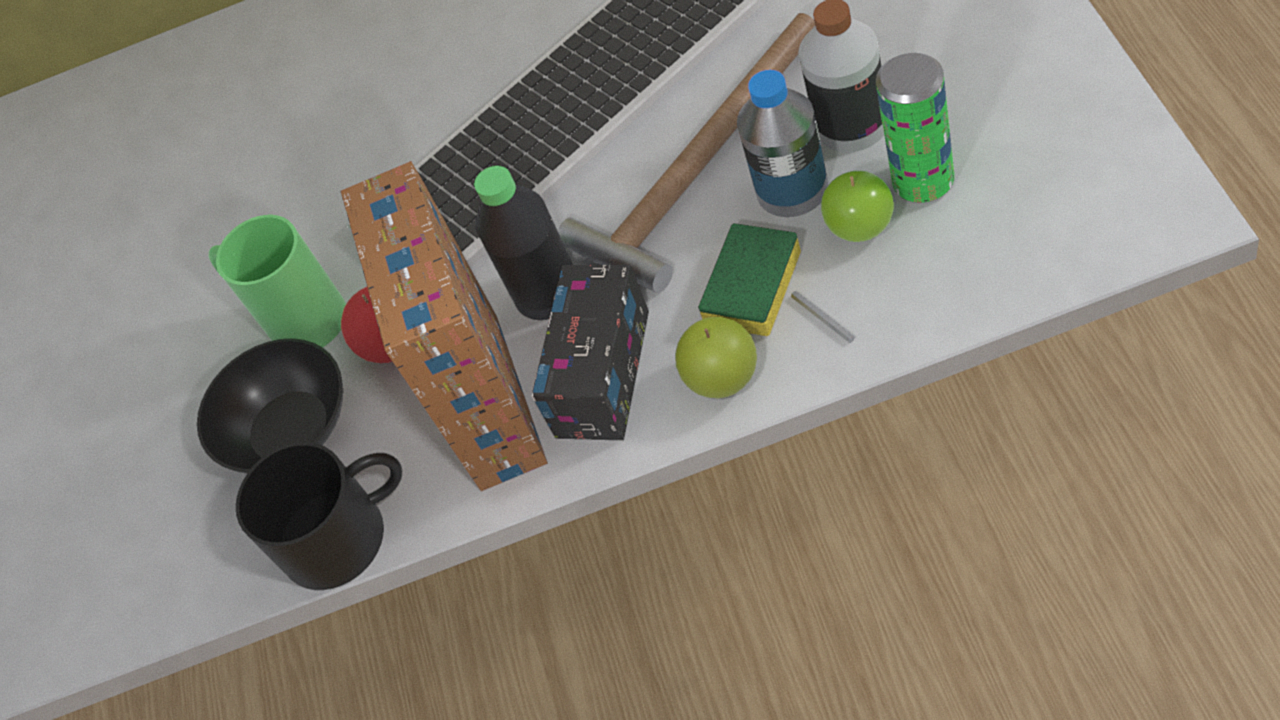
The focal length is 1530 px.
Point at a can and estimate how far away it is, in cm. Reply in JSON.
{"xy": [916, 126], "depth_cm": 121.9}
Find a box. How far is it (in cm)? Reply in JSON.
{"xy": [591, 352], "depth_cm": 121.4}
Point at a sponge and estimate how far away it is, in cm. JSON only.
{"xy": [751, 277], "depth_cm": 127.0}
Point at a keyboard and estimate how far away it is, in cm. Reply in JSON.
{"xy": [575, 101], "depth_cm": 144.2}
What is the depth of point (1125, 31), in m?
2.350
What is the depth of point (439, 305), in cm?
108.8
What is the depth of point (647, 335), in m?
1.296
